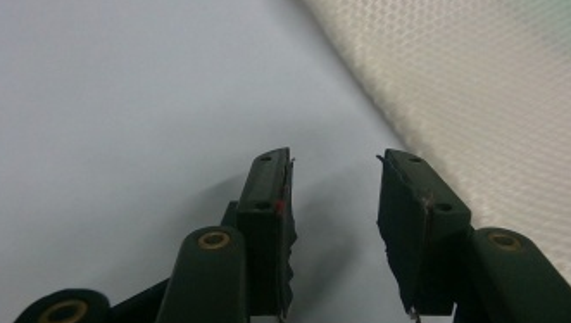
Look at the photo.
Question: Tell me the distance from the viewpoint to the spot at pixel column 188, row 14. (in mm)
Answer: 151 mm, roughly.

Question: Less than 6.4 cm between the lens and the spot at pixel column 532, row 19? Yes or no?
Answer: No.

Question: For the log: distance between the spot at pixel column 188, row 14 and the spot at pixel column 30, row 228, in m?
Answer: About 0.095 m, straight-line.

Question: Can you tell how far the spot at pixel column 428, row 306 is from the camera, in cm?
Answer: About 7.2 cm.

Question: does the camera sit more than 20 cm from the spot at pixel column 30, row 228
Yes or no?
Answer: No.

